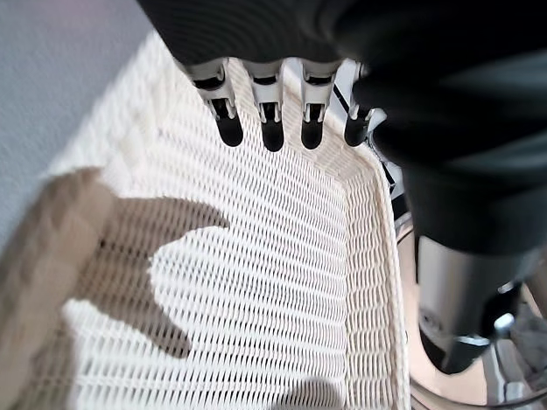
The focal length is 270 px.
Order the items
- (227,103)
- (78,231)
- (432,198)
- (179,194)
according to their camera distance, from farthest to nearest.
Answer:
(179,194) → (78,231) → (227,103) → (432,198)

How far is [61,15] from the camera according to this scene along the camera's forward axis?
0.223 m

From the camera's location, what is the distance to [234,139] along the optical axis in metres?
0.148

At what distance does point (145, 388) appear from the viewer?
0.562 ft

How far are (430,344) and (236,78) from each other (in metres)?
0.279

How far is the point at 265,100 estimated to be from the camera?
0.128 m

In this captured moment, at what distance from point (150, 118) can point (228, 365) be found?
204mm

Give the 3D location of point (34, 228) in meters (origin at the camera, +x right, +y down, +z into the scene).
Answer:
(-0.127, 0.013, 0.148)

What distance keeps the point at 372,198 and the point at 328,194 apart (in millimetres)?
59

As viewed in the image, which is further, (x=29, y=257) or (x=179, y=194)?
(x=179, y=194)

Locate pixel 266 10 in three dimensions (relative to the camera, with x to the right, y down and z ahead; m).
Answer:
(-0.002, -0.043, 0.063)

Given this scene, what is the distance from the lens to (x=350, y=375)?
10.94 inches

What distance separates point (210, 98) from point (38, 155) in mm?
144

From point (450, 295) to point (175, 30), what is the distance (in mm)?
99

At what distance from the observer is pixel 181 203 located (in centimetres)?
22.6

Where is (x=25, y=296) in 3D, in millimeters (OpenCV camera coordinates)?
(-124, 46, 137)

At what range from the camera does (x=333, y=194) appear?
36.6 centimetres

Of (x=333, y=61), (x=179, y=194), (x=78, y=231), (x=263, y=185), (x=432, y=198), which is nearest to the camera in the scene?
(x=432, y=198)

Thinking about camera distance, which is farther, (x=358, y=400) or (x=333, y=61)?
(x=358, y=400)

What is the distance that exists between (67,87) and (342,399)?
36.5 cm

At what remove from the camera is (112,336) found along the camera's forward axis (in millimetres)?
170

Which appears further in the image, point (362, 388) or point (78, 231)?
point (362, 388)

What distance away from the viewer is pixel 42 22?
8.34 inches
